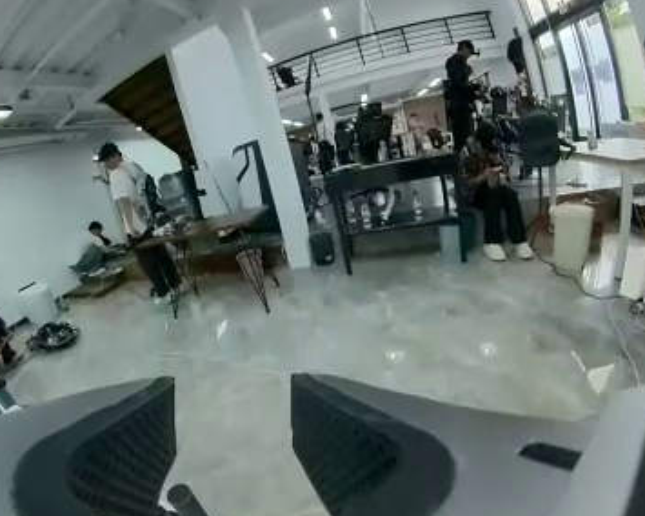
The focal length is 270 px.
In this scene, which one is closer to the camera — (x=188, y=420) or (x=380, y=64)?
(x=188, y=420)

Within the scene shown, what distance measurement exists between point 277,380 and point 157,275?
174.8 cm

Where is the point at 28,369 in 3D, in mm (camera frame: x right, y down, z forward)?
(-2556, 1110, 1472)

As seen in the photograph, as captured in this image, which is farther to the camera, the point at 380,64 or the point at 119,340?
the point at 380,64

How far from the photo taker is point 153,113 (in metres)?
3.319

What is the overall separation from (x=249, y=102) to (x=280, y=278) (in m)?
1.744

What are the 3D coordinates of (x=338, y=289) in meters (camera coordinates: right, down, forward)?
(0.137, 0.259, 2.302)

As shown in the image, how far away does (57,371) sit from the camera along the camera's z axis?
1494mm

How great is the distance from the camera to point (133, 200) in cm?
200.4

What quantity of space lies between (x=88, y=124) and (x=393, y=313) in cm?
506.9

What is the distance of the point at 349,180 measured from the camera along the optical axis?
216.8 cm

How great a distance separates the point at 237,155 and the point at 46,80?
2481 mm

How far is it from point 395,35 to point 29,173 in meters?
8.904

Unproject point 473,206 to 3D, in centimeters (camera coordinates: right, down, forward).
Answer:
(142.4, -46.1, 255.8)

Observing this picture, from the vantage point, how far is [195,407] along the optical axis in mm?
1253

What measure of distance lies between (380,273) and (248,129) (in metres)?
2.411

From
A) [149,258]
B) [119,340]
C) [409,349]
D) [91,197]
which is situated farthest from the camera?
[91,197]

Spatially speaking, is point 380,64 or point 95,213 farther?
point 380,64

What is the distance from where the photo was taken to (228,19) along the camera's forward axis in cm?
199.4

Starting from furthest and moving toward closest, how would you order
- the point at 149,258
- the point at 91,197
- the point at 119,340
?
1. the point at 91,197
2. the point at 149,258
3. the point at 119,340

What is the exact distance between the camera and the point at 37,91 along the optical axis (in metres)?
1.751

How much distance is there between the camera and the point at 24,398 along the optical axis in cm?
115.2

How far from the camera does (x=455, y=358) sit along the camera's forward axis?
55.12 inches
